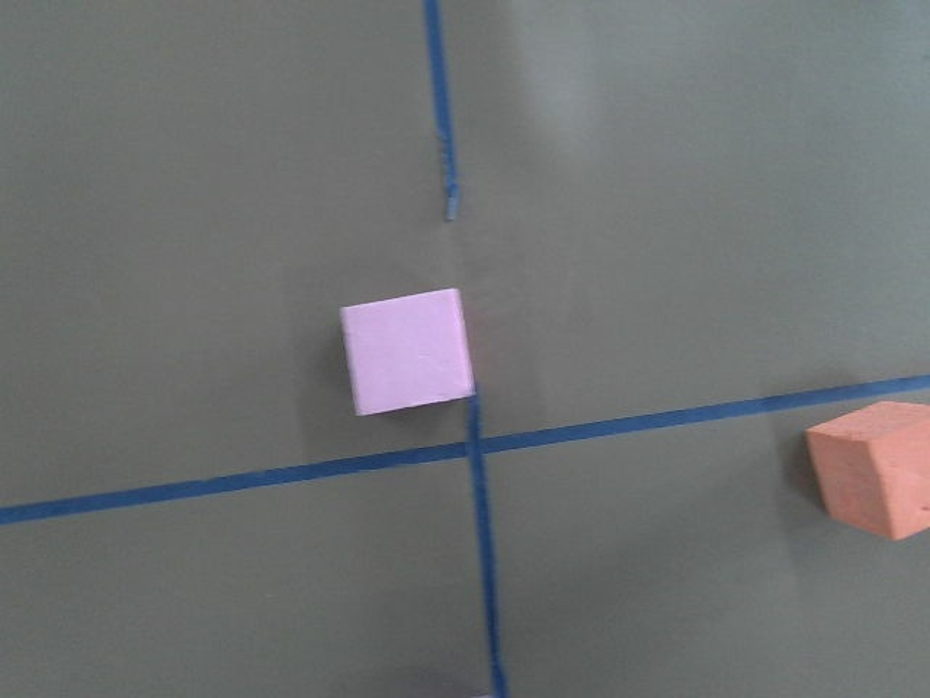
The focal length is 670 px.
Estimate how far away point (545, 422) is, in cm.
43.2
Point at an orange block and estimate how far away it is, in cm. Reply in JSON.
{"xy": [872, 468], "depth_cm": 39.1}
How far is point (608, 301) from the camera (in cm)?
43.7
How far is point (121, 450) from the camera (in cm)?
40.4
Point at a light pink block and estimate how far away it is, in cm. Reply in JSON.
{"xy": [409, 351], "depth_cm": 36.4}
